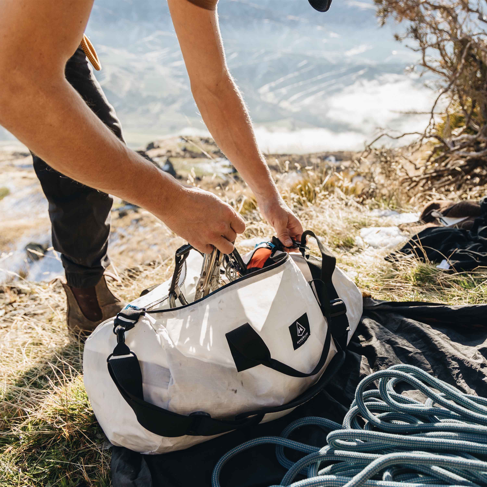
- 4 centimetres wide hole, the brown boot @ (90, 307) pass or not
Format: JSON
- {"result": false}
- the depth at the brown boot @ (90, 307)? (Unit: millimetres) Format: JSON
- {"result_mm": 1366}
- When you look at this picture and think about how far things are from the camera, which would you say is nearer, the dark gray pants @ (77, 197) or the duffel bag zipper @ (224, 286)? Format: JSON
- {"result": "duffel bag zipper"}
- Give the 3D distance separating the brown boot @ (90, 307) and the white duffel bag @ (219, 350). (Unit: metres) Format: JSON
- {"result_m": 0.598}
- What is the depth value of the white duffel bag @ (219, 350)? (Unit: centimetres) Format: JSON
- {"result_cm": 88.3}
